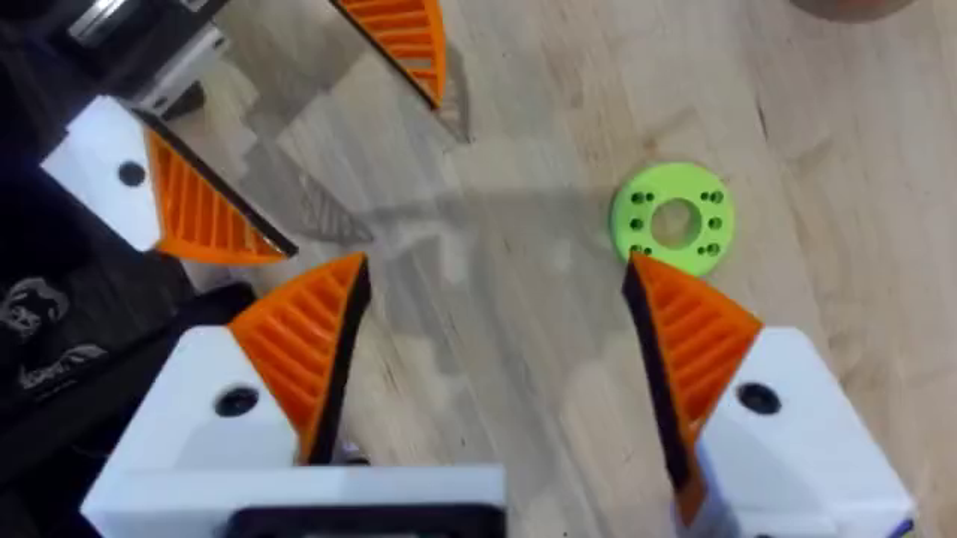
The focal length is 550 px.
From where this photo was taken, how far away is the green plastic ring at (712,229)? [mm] 401 mm.
